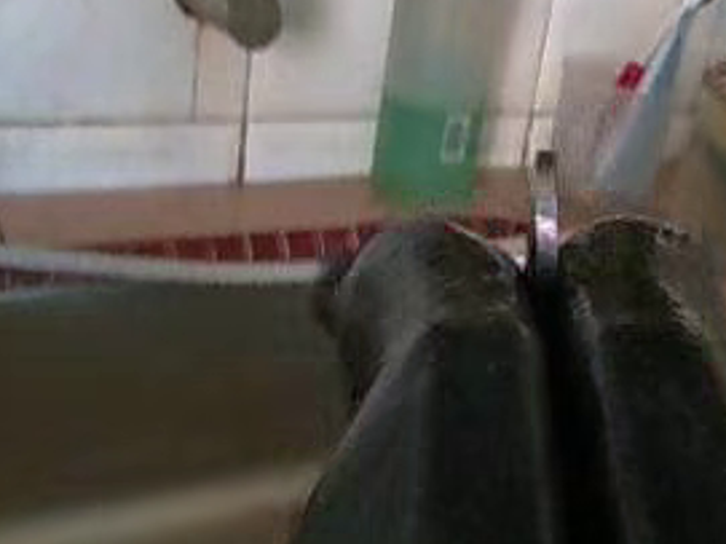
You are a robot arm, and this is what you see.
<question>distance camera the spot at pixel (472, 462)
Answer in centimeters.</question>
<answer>6.3 cm</answer>
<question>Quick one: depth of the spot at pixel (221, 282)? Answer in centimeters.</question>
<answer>52.8 cm</answer>
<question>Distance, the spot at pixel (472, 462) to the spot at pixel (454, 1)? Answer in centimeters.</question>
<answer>52.6 cm</answer>
